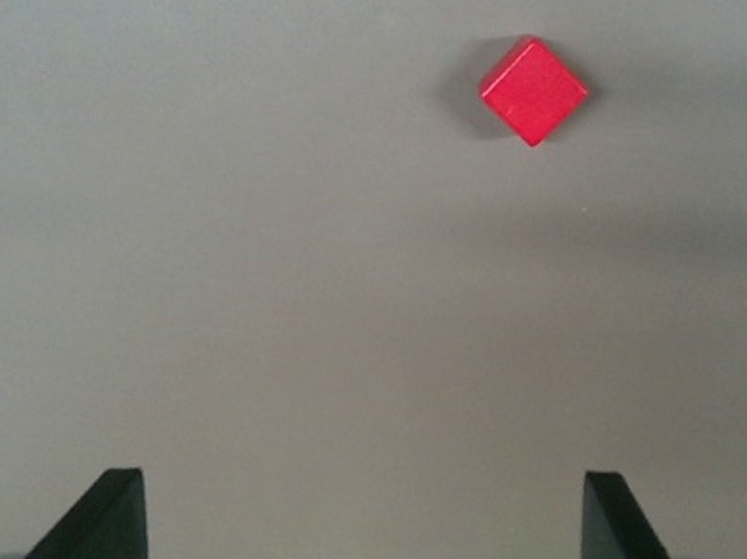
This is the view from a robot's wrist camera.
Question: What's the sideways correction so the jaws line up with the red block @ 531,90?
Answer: Maybe 8.4cm to the right.

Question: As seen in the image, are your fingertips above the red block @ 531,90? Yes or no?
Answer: No.

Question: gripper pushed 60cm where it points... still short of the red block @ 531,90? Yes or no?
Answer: No

